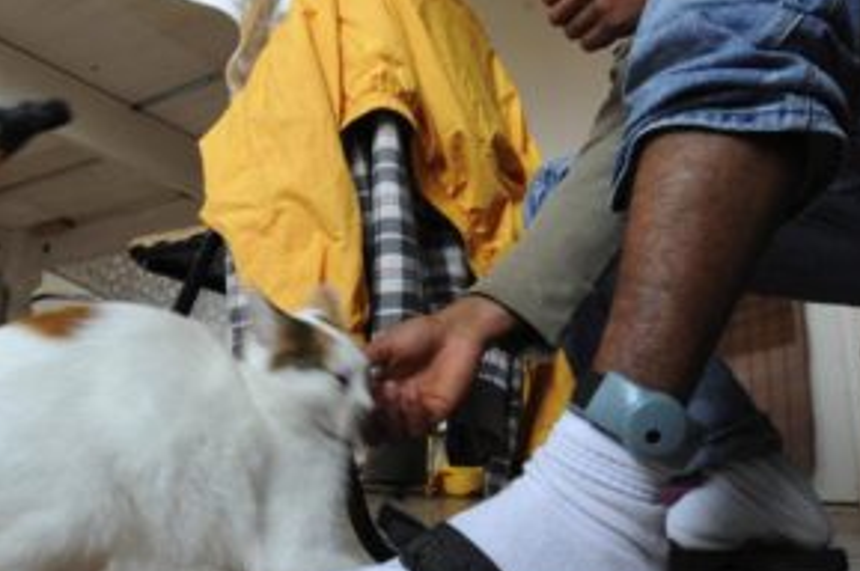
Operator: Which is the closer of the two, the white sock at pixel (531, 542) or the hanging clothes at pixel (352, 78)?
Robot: The white sock.
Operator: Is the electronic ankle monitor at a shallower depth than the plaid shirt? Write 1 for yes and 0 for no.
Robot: 1
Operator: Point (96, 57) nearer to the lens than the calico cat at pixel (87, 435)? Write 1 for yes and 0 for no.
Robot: 0
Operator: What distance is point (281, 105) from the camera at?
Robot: 4.0ft.
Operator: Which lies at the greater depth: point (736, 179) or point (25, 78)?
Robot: Point (25, 78).
